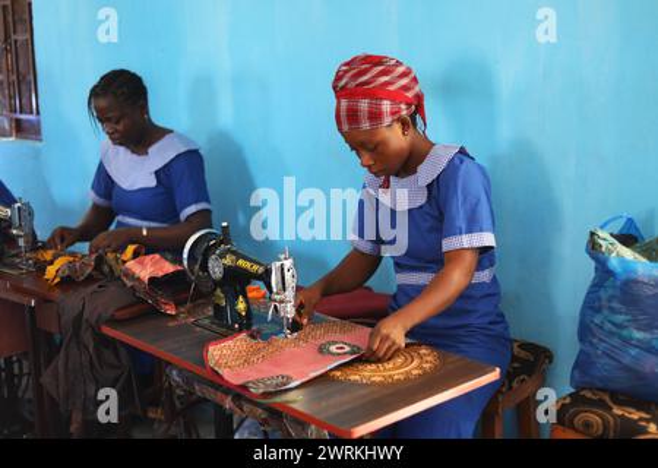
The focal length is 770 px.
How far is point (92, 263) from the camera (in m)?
2.480
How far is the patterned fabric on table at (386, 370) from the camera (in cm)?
165.7
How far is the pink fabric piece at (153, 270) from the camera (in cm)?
222.3
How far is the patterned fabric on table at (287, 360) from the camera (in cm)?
175.3
